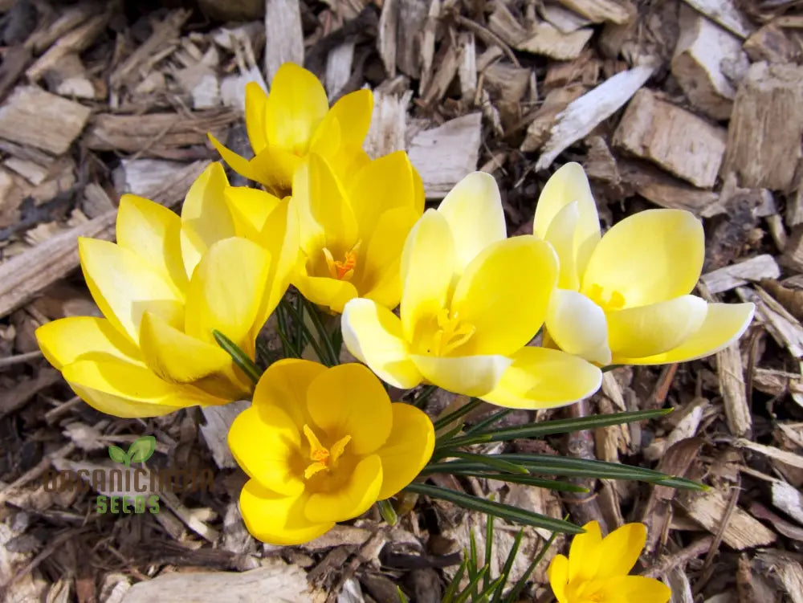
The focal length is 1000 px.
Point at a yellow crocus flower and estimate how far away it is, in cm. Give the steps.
Pixel: (469, 309)
Endpoints: (411, 232), (546, 405)
Size in the image = sqrt((546 - 411)^2 + (405 - 232)^2) = 219 px
Actual size: about 5.2 cm
Distance from the camera = focal length * actual size / size in the image = 1000 * 5.2 / 219 = 23.7 cm
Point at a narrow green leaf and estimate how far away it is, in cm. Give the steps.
Pixel: (556, 426)
Endpoints: (449, 442), (670, 410)
Size in the image = sqrt((670 - 449)^2 + (442 - 410)^2) = 223 px
Actual size: about 6.0 cm
Distance from the camera = focal length * actual size / size in the image = 1000 * 6.0 / 223 = 26.9 cm
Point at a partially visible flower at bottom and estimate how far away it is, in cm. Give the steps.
Pixel: (323, 448)
Endpoints: (241, 493), (413, 406)
Size in the image = sqrt((413 - 241)^2 + (493 - 406)^2) = 193 px
Actual size: about 4.6 cm
Distance from the camera = focal length * actual size / size in the image = 1000 * 4.6 / 193 = 23.8 cm
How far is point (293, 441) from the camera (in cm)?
24.5
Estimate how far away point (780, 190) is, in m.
0.38
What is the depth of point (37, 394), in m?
0.35
